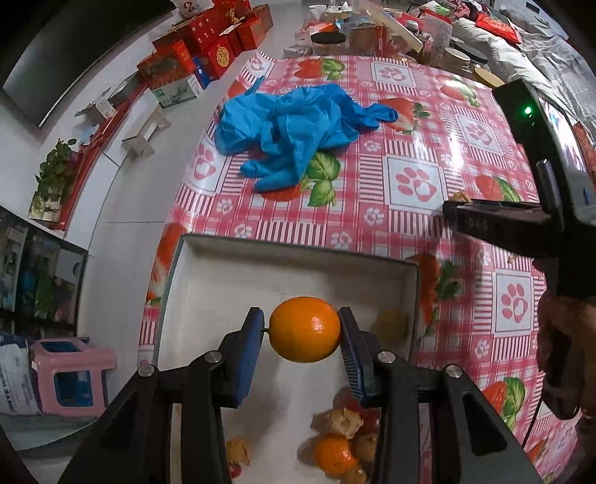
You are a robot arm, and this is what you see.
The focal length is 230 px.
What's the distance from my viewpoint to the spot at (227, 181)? 246 mm
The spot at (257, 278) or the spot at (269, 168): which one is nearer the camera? the spot at (257, 278)
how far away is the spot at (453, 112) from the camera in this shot 244 mm
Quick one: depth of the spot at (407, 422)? 43 mm
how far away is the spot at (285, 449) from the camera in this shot 154 mm
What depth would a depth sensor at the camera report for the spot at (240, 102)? 247 mm
